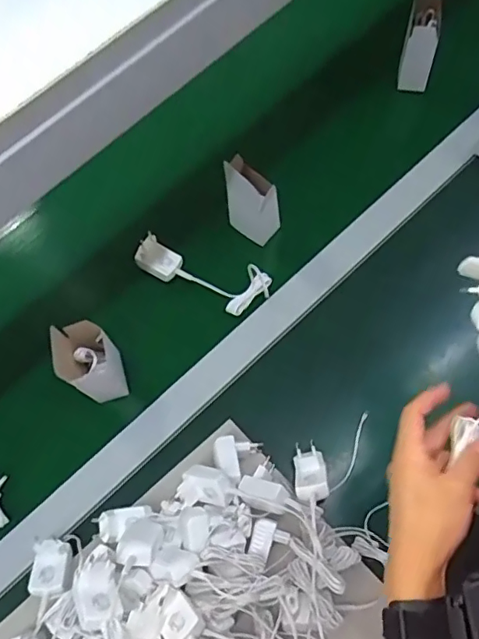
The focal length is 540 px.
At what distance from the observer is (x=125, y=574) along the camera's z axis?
0.55 metres

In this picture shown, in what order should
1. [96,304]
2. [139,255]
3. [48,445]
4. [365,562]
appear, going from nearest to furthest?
[365,562]
[48,445]
[139,255]
[96,304]

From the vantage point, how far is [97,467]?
2.332ft

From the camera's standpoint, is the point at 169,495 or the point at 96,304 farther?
the point at 96,304

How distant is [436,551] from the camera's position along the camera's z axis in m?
0.37

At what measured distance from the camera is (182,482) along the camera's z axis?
2.051 ft

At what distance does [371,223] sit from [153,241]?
31.7 cm

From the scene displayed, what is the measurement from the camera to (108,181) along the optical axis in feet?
2.93

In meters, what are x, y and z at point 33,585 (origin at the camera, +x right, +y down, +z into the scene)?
(-0.238, 0.307, 0.608)

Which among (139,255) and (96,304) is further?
(96,304)

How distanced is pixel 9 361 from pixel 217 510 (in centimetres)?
54.2

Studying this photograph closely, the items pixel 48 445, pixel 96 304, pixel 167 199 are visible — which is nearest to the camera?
pixel 48 445

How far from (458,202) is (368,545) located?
53.3 cm

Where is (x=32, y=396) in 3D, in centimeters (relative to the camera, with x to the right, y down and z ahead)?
(-26.1, 9.9, 69.4)

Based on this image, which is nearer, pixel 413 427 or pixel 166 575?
pixel 413 427

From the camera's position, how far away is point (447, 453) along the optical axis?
44.1cm

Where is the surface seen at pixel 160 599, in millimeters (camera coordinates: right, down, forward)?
(-80, 283, 525)

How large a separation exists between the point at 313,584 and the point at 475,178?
24.99 inches

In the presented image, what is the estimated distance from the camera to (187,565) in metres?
0.55

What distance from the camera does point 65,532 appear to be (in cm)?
65.9

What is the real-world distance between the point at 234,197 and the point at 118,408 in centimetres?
32.9

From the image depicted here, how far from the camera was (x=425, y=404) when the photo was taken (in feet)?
1.43

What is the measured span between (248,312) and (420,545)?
45.2 centimetres
